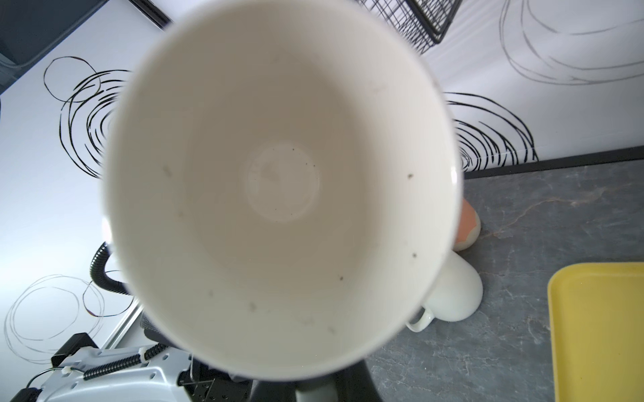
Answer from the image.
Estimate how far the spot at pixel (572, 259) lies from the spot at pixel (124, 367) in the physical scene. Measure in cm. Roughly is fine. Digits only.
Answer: 54
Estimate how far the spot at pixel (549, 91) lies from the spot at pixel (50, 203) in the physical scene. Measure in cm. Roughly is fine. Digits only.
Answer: 107
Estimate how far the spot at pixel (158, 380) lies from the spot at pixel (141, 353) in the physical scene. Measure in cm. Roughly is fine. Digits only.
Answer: 4
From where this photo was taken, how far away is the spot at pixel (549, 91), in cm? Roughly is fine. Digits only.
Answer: 32
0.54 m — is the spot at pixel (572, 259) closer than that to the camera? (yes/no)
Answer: Yes
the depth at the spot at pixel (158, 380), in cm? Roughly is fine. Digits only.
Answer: 24
